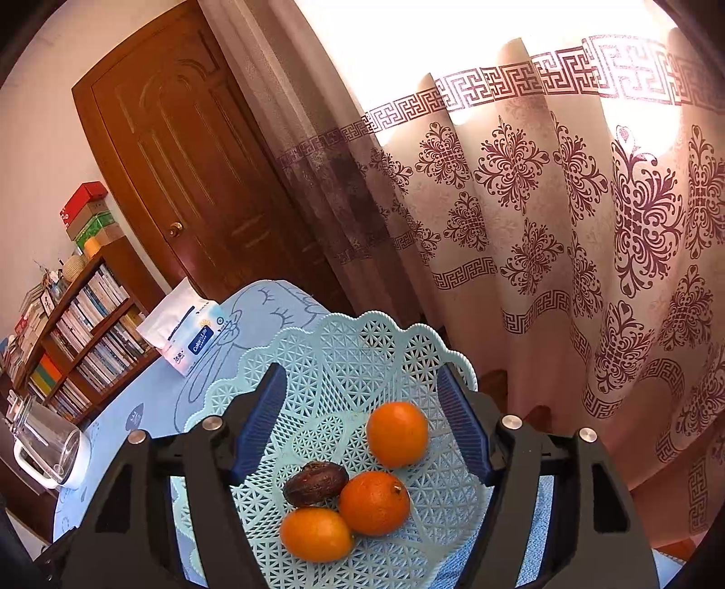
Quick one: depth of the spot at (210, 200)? About 110.4 cm from the camera.
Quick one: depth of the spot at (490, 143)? About 29.1 cm from the camera.
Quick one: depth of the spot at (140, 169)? About 90.4 cm from the camera.
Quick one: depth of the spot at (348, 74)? About 43.2 cm from the camera.
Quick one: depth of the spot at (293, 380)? About 22.8 cm from the camera.
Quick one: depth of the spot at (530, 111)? About 26.8 cm from the camera.
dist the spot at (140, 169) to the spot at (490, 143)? Around 140.5 cm, point to point.
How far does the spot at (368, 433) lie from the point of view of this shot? That's 15.6 cm.
